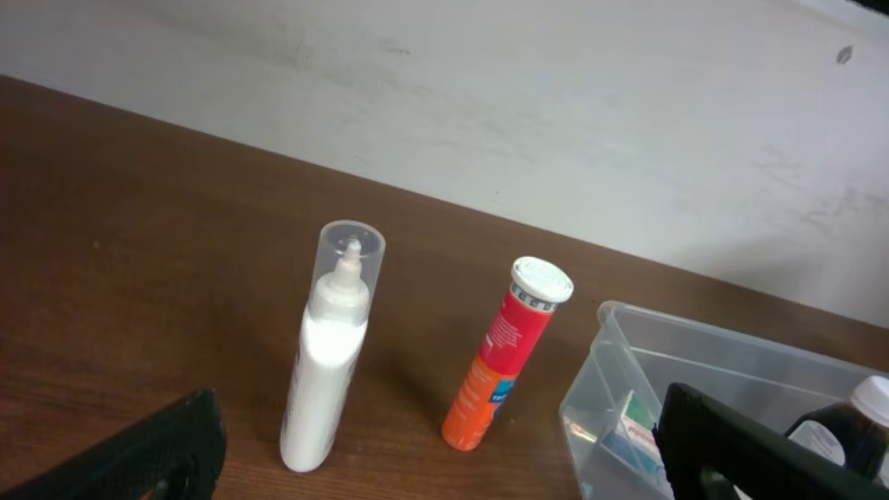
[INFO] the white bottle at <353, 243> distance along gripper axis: 11 cm.
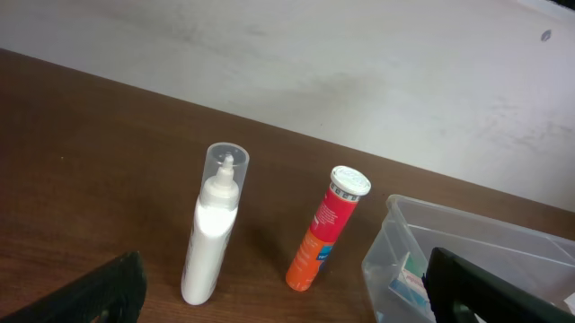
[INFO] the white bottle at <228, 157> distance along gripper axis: 11 cm.
